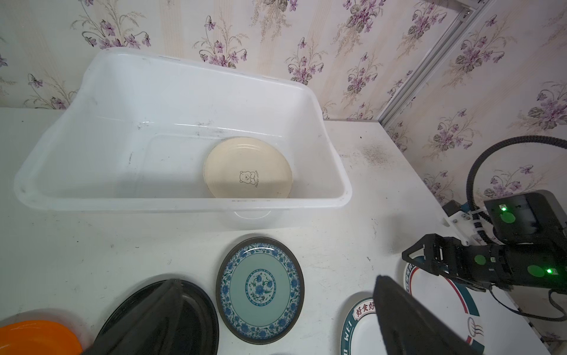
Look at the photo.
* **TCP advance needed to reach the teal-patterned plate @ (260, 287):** 16.2 cm
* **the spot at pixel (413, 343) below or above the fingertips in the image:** below
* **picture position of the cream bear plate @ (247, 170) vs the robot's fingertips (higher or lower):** higher
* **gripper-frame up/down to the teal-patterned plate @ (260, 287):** down: 22.9 cm
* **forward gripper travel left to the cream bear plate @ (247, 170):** 34.4 cm
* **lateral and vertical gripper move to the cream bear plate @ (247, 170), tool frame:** left: 7.5 cm and down: 10.7 cm
